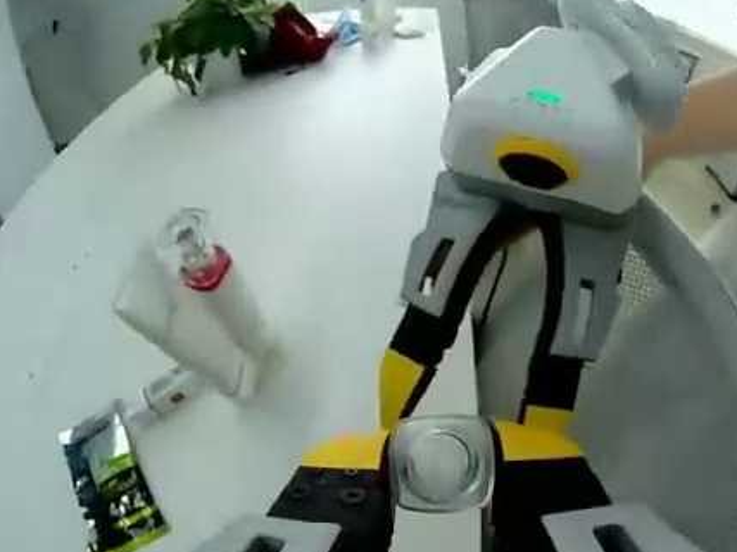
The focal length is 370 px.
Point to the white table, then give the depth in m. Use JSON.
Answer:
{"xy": [327, 140], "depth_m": 0.601}

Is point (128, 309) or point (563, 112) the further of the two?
point (128, 309)

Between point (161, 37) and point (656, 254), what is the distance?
1066 millimetres

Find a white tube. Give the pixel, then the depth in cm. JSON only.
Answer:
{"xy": [188, 321], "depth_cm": 23.9}

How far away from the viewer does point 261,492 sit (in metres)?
0.27

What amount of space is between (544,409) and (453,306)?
0.204ft

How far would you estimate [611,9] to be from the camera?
0.08m

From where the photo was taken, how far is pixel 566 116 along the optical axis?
8.6 centimetres

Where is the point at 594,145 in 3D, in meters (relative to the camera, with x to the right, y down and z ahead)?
(0.064, -0.038, 0.086)

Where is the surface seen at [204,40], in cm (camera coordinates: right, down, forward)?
(-41.9, -55.1, 68.4)

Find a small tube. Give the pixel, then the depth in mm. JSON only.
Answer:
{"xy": [163, 395], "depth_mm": 306}

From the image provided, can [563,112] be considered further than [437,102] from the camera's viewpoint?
No

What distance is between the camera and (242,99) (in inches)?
30.58

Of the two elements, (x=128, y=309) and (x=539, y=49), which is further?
(x=128, y=309)

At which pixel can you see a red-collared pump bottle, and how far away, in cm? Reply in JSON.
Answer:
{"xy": [206, 261], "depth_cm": 25.4}

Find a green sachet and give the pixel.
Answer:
(111,476)

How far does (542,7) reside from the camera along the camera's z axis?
1.14 metres

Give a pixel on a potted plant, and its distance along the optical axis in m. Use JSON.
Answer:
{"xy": [214, 19], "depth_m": 0.663}

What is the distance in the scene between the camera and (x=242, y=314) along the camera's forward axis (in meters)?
0.30

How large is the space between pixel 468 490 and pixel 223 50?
962 mm

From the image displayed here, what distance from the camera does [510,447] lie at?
82mm

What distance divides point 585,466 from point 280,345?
327 mm

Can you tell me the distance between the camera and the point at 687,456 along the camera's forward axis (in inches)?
5.65
